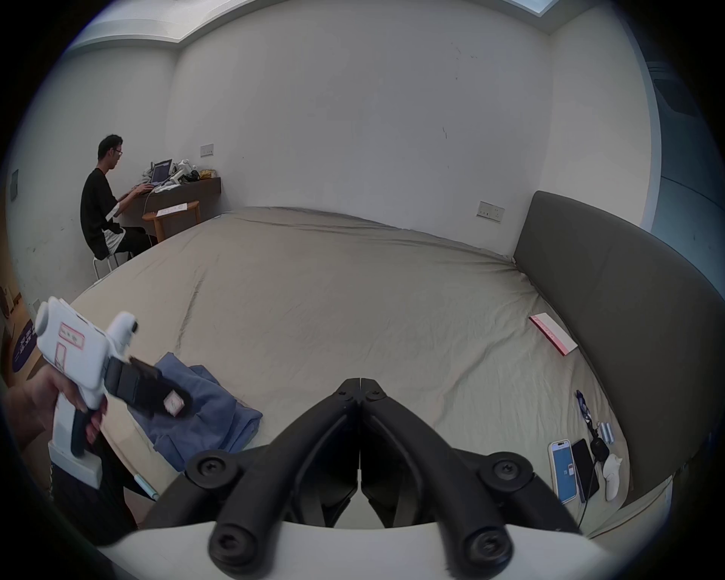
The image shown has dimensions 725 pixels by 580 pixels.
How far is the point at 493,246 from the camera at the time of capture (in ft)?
4.069

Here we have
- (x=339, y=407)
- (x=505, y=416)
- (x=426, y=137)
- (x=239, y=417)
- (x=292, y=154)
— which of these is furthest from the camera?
(x=292, y=154)

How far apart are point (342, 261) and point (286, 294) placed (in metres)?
0.286

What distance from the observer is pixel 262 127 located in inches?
43.46

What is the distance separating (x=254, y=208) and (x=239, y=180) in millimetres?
300

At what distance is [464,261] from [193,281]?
46.23 inches

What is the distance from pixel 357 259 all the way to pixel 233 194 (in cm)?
133.3

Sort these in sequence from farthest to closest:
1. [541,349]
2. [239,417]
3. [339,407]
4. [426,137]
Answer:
1. [426,137]
2. [541,349]
3. [239,417]
4. [339,407]

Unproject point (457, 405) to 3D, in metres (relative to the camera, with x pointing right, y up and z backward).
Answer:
(0.189, -0.231, -0.362)

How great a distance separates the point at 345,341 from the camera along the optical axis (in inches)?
18.95

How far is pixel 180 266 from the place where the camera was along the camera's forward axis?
63.6cm

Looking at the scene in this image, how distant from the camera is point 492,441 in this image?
29.0 centimetres

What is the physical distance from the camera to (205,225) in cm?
104.2

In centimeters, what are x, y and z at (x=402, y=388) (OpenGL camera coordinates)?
(7.9, -19.5, -39.1)

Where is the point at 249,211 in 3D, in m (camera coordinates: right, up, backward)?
(-0.797, 0.552, -1.300)

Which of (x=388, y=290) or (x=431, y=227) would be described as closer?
(x=388, y=290)

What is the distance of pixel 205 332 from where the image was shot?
42.2cm

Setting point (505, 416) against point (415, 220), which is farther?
point (415, 220)

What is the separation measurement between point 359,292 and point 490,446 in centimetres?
52.9

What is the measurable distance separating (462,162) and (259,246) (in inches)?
47.11

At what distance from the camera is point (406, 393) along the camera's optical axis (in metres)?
0.382

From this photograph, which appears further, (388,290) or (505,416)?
(388,290)

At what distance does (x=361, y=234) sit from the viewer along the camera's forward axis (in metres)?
1.102
